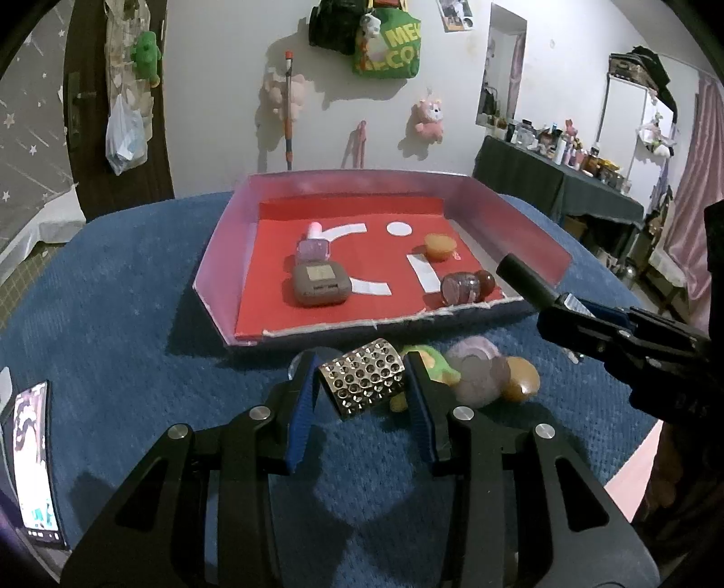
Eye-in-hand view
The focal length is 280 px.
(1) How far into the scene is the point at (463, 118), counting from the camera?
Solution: 52.5 inches
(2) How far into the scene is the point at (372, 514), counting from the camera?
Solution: 4.6 inches
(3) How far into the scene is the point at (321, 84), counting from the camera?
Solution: 43.5 inches
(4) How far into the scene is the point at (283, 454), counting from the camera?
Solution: 2.6 inches
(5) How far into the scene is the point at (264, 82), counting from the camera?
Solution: 40.8 inches
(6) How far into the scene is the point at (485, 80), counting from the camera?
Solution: 46.9 inches
